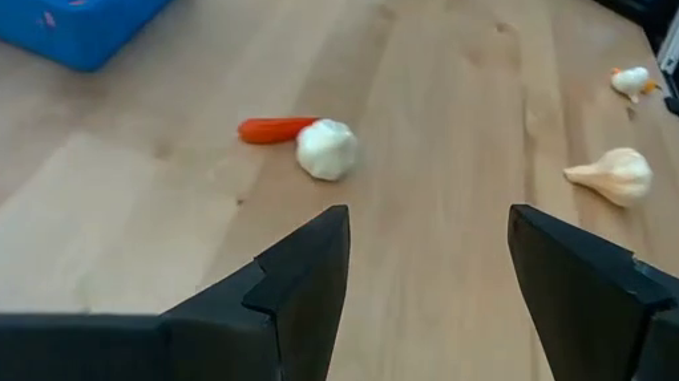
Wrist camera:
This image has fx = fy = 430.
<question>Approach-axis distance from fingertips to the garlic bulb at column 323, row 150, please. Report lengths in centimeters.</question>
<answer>14.2</answer>
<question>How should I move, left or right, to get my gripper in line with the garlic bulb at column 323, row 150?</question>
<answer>left</answer>
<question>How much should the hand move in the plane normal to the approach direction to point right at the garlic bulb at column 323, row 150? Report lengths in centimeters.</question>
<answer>left 5.0 / down 2.7</answer>
